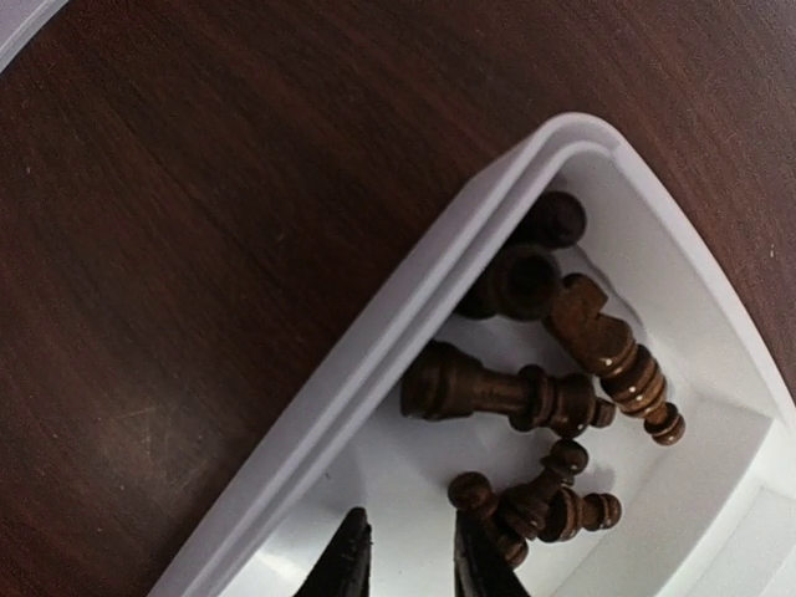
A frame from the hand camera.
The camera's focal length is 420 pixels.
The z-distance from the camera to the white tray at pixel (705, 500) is 9.2 centimetres.
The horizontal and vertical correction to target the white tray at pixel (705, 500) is 8.5 centimetres right and 0.1 centimetres down.
